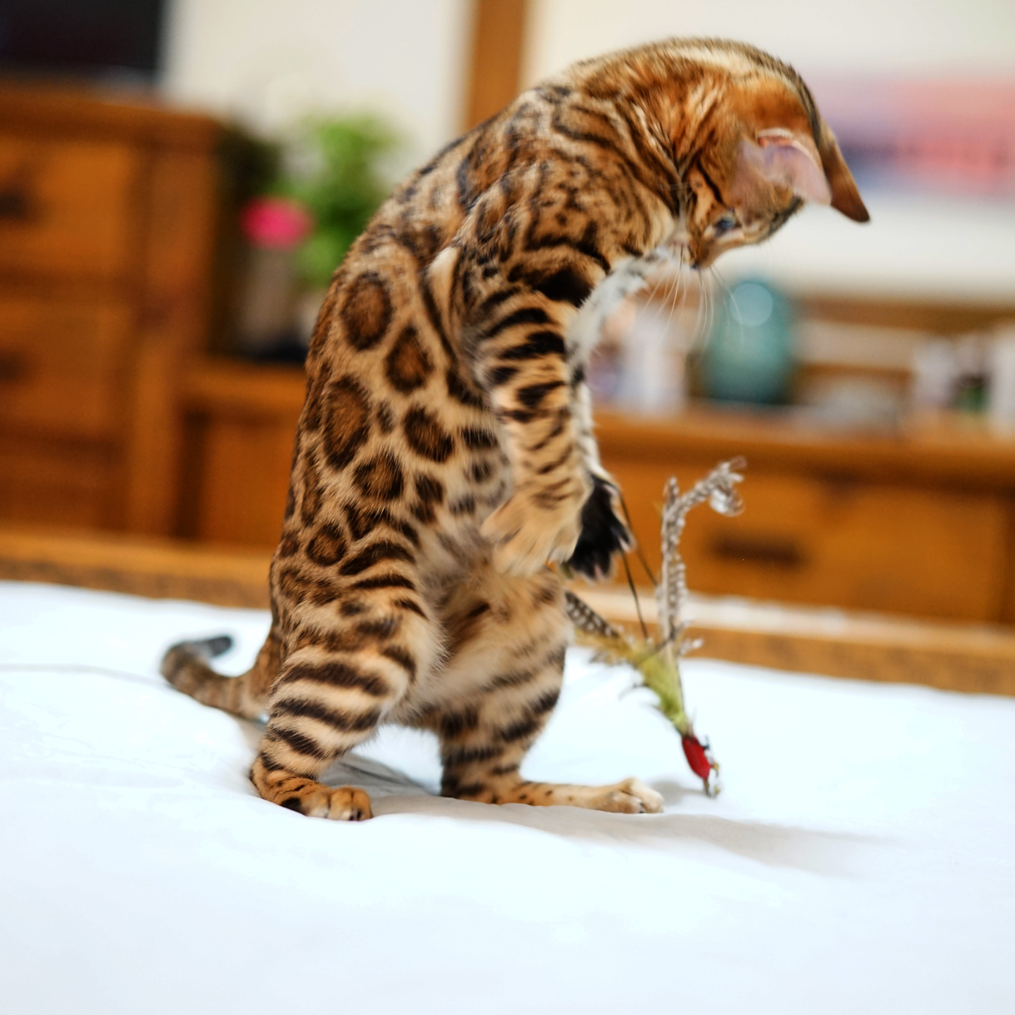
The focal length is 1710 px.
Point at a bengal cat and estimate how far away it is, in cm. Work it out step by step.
Position in the image: (491, 411)
Opposite edges: (291, 807), (686, 40)
Span in pixels = sqrt((686 - 291)**2 + (807 - 40)**2) = 863 px
Real span ~ 41.9 cm
Depth = focal length * real span / span in pixels = 1710 * 41.9 / 863 = 83.0 cm
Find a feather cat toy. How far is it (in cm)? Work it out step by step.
Position in the image: (670, 616)
Opposite edges: (676, 482), (707, 793)
Span in pixels = sqrt((707 - 676)**2 + (793 - 482)**2) = 313 px
Real span ~ 15.6 cm
Depth = focal length * real span / span in pixels = 1710 * 15.6 / 313 = 85.2 cm
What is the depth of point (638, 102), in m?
0.84
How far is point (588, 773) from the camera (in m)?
0.88
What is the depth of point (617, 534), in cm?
88.5
